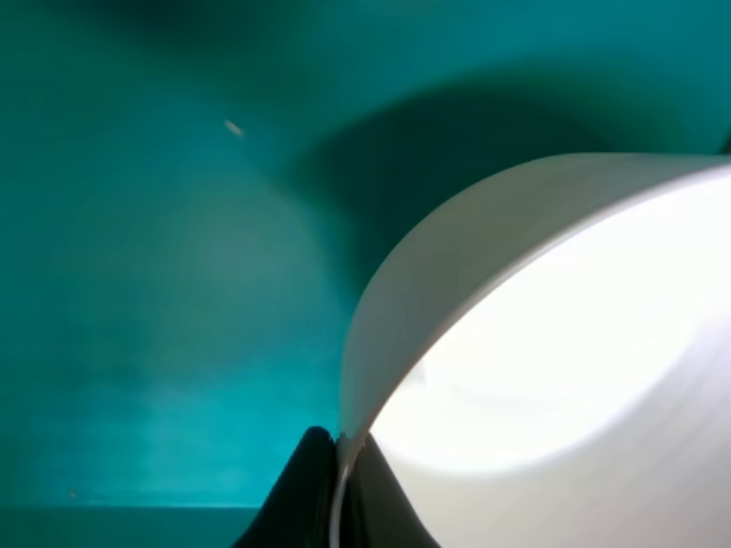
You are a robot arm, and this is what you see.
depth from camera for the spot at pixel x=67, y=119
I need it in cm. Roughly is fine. 10 cm
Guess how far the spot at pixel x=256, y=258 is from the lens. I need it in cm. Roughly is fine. 12 cm
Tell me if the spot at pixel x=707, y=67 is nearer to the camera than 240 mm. yes
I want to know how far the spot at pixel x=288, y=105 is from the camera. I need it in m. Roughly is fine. 0.10 m
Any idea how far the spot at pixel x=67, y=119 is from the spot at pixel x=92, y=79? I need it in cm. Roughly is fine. 1 cm
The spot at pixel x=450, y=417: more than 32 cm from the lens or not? no
